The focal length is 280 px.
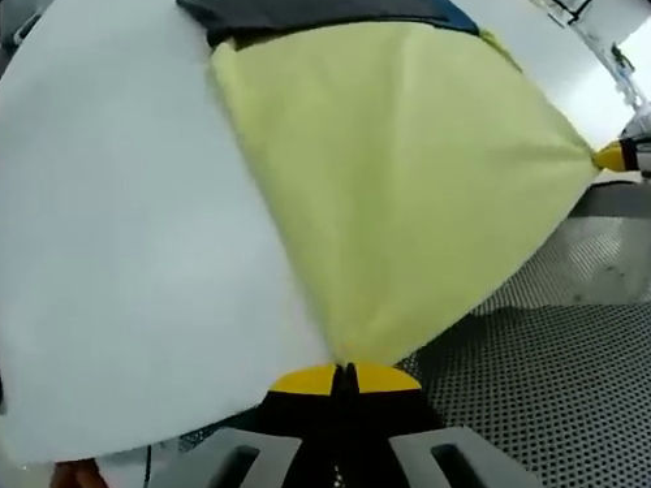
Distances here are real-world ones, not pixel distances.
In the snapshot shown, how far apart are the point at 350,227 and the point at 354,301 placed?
39mm

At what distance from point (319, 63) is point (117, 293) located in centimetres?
20.1

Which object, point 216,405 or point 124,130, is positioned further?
point 124,130

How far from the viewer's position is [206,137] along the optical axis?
0.483 ft

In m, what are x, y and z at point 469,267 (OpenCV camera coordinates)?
(0.087, 0.015, 0.152)

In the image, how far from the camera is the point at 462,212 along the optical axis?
16.0 centimetres

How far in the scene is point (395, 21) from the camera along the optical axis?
0.215 m

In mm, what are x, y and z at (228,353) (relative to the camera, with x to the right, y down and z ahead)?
(-48, 53, 121)

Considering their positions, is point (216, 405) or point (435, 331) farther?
point (435, 331)

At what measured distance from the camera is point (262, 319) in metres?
0.128

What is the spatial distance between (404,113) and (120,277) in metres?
0.206

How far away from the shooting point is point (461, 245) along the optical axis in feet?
0.506

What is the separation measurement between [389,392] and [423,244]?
0.090 metres

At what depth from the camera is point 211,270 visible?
130 millimetres

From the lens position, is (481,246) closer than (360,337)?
No

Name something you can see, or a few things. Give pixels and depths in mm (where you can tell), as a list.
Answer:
- white table (104, 216)
- pale yellow garment (404, 177): 158 mm
- grey mesh chair seat (573, 359)

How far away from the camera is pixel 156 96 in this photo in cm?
15.0

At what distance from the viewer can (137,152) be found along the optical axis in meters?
0.138
